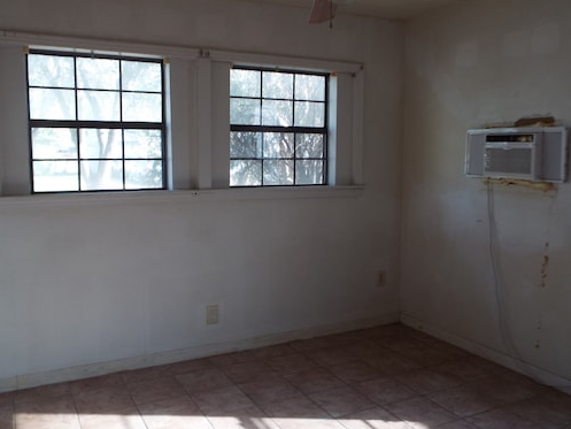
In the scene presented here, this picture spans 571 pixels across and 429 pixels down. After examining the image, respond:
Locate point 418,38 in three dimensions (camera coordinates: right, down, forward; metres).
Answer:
(1.10, -1.46, 4.11)

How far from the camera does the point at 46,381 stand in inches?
125

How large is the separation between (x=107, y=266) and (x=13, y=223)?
637 mm

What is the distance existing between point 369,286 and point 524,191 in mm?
1514

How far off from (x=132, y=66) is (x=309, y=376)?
2418mm

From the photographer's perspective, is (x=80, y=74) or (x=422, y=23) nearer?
(x=80, y=74)

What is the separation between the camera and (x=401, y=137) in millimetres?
4341

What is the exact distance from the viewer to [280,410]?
2.97 meters

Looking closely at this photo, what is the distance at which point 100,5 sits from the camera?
3079 millimetres

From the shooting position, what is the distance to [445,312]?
4.08 metres

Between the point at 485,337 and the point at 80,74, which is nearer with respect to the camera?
the point at 80,74

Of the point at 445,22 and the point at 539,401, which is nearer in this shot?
the point at 539,401

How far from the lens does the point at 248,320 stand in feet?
12.6

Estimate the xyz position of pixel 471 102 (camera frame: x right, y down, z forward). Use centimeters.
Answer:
(137, -83, 370)

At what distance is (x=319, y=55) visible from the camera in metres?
3.87

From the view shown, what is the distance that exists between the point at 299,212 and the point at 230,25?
1.49 meters

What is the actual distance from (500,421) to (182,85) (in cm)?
285

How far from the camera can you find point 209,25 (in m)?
3.45

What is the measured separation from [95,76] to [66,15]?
1.32 ft

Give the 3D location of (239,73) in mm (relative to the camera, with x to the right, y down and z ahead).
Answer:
(-345, -1059, 3669)

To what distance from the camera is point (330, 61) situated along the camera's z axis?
3.91 meters
